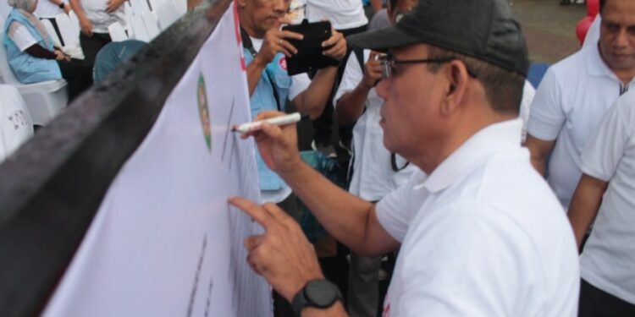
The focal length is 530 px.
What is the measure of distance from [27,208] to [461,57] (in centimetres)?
83

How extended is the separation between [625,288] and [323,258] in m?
1.68

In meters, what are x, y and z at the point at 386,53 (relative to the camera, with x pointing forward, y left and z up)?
(1.14, -0.15, 0.23)

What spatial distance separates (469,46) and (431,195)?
0.28m

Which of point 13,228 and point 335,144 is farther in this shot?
point 335,144

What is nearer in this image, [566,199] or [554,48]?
[566,199]

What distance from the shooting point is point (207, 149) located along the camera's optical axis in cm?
67

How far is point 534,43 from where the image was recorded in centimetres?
784

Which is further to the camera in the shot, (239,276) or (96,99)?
(239,276)

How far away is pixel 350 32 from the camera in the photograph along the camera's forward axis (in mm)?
4703

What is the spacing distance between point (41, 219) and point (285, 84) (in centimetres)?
185

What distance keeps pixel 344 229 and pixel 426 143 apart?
0.51m

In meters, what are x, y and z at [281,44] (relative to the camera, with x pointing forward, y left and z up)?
(1.80, 0.12, 0.39)

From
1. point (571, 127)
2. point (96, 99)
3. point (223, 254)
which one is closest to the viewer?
point (96, 99)

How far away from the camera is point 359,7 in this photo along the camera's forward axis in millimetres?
4680

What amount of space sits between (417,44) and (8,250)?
2.84ft

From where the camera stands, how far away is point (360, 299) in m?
2.48

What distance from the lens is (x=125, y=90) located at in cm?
38

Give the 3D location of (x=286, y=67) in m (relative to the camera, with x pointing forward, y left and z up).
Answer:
(1.99, 0.12, 0.35)

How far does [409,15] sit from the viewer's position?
1.03 metres

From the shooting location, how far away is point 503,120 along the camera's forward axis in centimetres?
97

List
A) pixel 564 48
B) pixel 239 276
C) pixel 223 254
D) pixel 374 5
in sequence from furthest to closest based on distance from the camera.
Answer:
pixel 564 48, pixel 374 5, pixel 239 276, pixel 223 254

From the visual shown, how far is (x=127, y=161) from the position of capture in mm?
351
